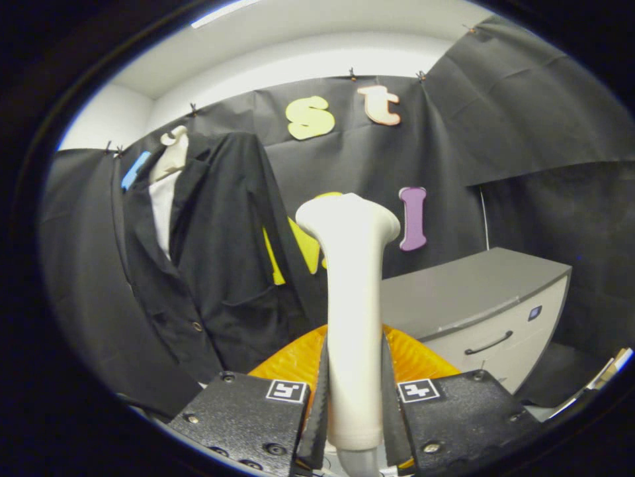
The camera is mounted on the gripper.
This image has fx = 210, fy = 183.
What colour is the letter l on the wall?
The letter l is purple.
what depth is the white garment steamer at (x=352, y=311) at
Use cm.
12.1 cm.
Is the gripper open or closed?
Closed around a white object.
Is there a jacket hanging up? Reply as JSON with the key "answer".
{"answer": "yes"}
